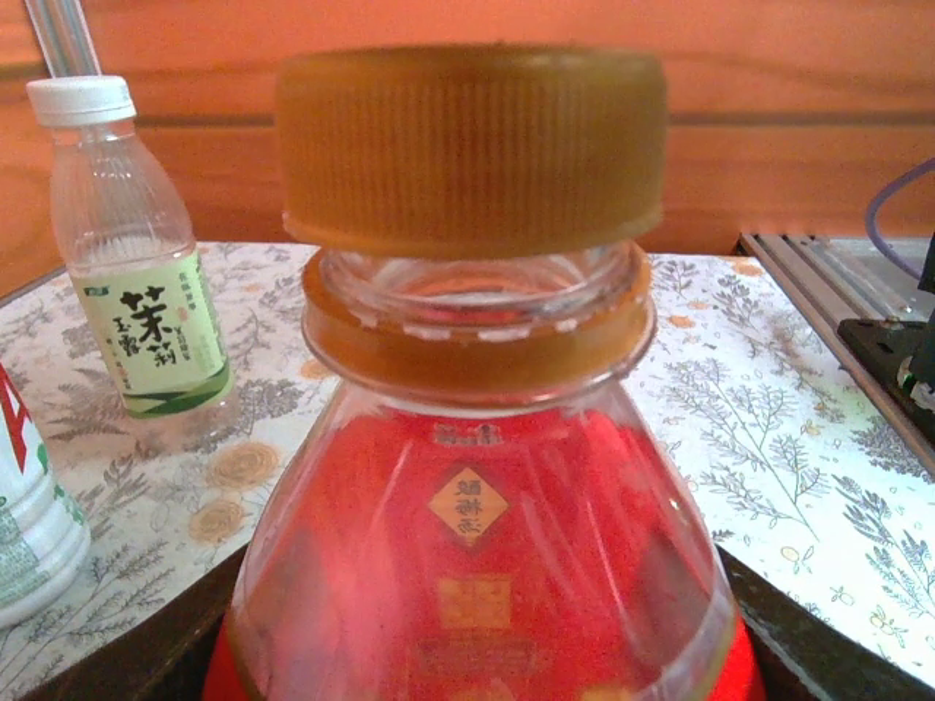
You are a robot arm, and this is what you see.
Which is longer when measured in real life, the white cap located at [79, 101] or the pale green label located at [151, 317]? the pale green label
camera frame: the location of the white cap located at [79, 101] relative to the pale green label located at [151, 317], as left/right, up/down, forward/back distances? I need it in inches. left by 0.3 inches / up by 3.7 inches / back by 1.7 inches
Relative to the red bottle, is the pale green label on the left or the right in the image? left
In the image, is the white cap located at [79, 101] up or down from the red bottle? up
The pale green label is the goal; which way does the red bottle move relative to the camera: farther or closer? farther
